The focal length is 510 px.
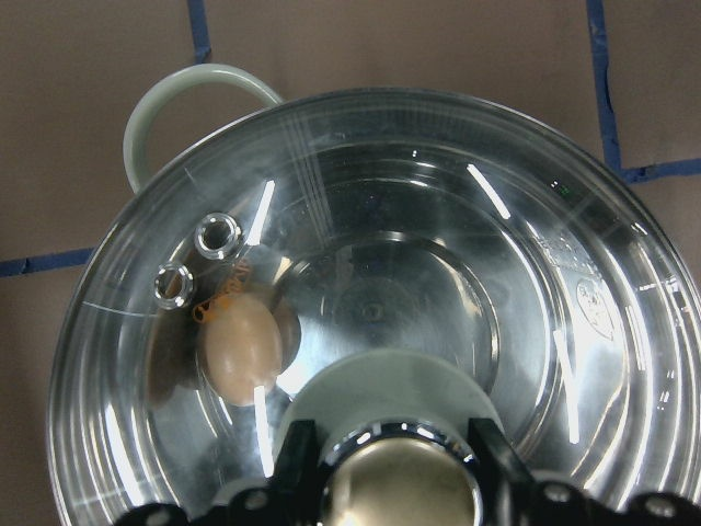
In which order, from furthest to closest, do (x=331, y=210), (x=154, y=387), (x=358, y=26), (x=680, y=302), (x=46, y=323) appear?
(x=46, y=323)
(x=358, y=26)
(x=331, y=210)
(x=154, y=387)
(x=680, y=302)

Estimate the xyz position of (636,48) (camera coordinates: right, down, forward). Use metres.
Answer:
(0.172, -0.130, 0.307)

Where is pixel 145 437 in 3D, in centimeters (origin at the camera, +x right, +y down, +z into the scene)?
(-8.4, 7.1, 20.6)

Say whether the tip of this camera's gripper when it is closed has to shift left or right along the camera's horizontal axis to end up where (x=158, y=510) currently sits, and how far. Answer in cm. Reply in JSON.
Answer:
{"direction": "left", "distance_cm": 5.2}

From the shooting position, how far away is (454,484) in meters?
0.128

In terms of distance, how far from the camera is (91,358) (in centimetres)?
19.1

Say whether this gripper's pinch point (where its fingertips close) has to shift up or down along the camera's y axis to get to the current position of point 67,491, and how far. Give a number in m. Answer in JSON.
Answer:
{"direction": "down", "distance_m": 0.025}

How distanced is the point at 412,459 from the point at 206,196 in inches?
4.82

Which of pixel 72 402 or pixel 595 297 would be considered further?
pixel 595 297

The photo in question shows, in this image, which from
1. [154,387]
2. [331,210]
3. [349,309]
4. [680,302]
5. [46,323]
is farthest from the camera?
[46,323]

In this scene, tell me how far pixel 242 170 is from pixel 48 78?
209mm

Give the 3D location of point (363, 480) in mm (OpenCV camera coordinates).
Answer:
(3, 55, 128)

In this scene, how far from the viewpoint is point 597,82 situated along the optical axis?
0.310 m

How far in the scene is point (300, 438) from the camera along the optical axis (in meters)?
0.142

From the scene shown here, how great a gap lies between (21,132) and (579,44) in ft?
1.152

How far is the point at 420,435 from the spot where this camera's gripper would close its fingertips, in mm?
33

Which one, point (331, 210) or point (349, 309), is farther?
point (349, 309)

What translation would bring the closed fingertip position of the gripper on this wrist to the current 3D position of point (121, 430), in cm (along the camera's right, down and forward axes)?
(-10.2, 0.8, 3.9)

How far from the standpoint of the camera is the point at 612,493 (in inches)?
8.36

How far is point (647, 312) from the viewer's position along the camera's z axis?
0.636 ft

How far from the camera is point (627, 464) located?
0.687 feet

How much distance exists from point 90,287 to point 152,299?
2.4 centimetres

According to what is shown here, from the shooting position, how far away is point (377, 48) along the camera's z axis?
31.1 centimetres

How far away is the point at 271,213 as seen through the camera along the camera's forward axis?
0.225m

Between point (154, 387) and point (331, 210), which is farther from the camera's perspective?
point (331, 210)

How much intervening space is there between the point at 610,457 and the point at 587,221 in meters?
0.104

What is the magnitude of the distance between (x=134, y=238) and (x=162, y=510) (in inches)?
4.41
